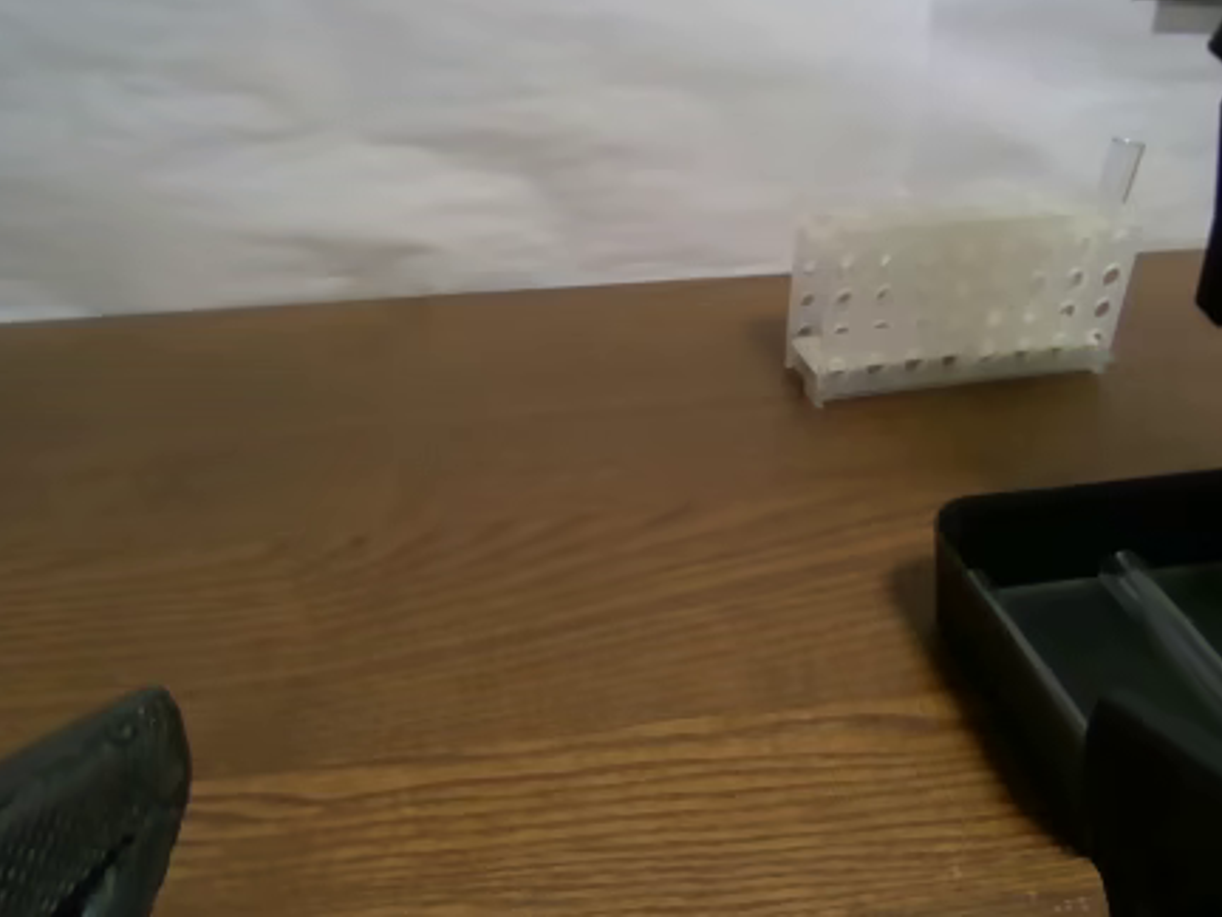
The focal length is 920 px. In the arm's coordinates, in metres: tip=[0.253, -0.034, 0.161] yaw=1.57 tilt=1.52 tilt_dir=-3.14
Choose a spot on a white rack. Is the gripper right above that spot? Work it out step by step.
White rack: at (957, 309)
Going straight down, the gripper lands: below the image
Offset right in the image ≈ 0.147 m
Offset up in the image ≈ 0.388 m
Image right, in the arm's axes = (cos(yaw), sin(yaw)) = (cos(1.57), sin(1.57)) = (0.001, 1.000)
Image up, in the arm's axes = (-sin(yaw), cos(yaw)) = (-1.000, 0.001)
Move = offset right × image right + offset up × image up = 0.147 × (0.001, 1.000) + 0.388 × (-1.000, 0.001) = (-0.388, 0.147) m
Goal = tip + move = (0.253, -0.034) + (-0.388, 0.147) = (-0.135, 0.113) m
Distance to move = √((-0.388)² + 0.147²) = 0.415 m
Lined up (within 0.02 m)? 0.415 ≥ 0.02, so no
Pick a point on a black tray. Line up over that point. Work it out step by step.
Black tray: at (985, 638)
Going straight down, the gripper lands: below the image
Offset right in the image ≈ 0.110 m
Offset up in the image ≈ 0.174 m
Image right, in the arm's axes = (cos(yaw), sin(yaw)) = (cos(1.57), sin(1.57)) = (0.001, 1.000)
Image up, in the arm's axes = (-sin(yaw), cos(yaw)) = (-1.000, 0.001)
Move = offset right × image right + offset up × image up = 0.110 × (0.001, 1.000) + 0.174 × (-1.000, 0.001) = (-0.174, 0.110) m
Goal = tip + move = (0.253, -0.034) + (-0.174, 0.110) = (0.079, 0.076) m
Distance to move = √((-0.174)² + 0.110²) = 0.206 m
Lined up before moving (within 0.02 m)? 0.206 ≥ 0.02, so no
